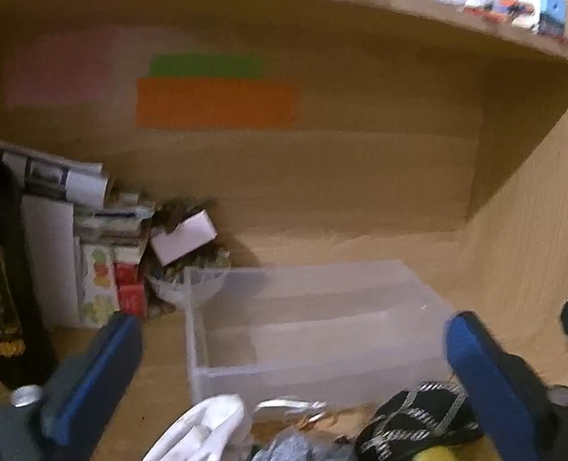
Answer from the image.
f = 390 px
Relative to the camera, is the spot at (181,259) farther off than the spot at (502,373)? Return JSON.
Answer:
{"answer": true}
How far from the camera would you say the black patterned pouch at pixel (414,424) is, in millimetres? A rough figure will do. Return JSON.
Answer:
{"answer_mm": 264}
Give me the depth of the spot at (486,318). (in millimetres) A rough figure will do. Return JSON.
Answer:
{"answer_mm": 463}
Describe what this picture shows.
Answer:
A gripper with two blue fingers faces an empty translucent bin in a wooden cubby, with assorted items in front of it and a stack of packages to its left.
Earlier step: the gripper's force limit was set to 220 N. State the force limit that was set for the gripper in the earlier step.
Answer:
The gripper's force limit was set to 220 N.
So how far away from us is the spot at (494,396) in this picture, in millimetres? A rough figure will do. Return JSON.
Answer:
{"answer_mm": 78}
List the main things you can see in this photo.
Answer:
Clear plastic bin, blue gripper fingers, black patterned item, white item, stacked packages, coloured paper strips
